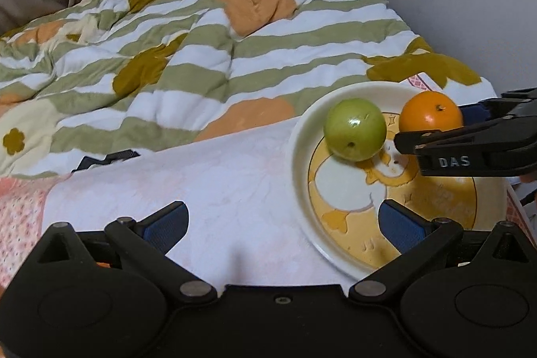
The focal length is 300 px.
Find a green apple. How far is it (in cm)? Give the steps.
Position in the image: (354, 128)
Edges: (351, 97), (359, 162)
Apparent size = √((359 - 351)² + (162 - 97)²) = 65 px
Physical size ≈ 5.5 cm
Distance from the camera = focal length · physical size / apparent size = 300 · 5.5 / 65 = 25.4 cm
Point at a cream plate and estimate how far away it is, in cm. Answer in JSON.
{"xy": [304, 185], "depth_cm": 23.6}
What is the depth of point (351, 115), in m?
0.236
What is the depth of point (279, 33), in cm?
71.9
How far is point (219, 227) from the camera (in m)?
0.231
